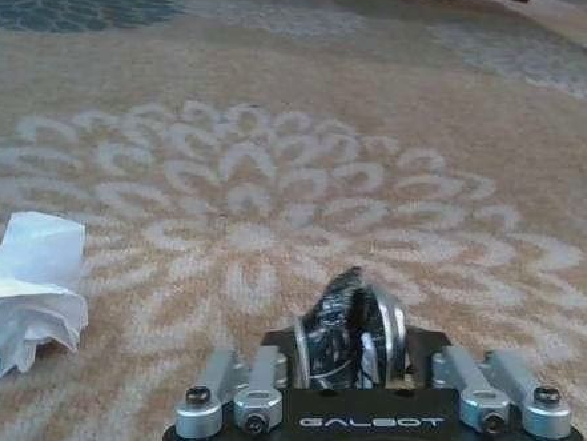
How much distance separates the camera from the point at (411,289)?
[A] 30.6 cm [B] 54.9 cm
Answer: A
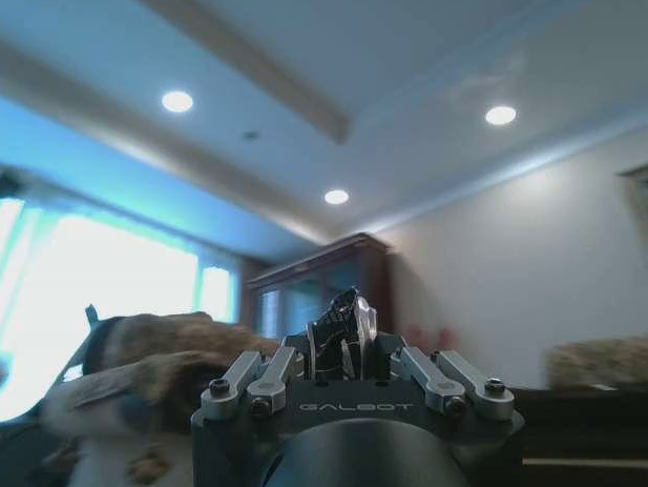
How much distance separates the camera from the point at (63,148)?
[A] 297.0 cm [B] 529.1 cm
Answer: A
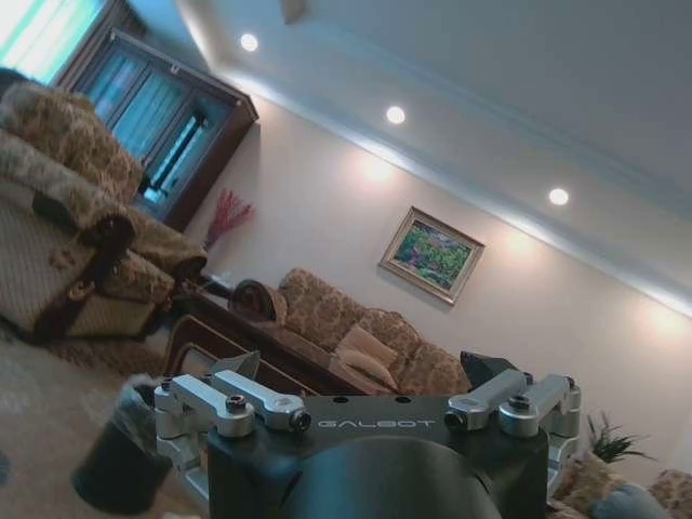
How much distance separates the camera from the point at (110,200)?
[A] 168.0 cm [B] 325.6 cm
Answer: A
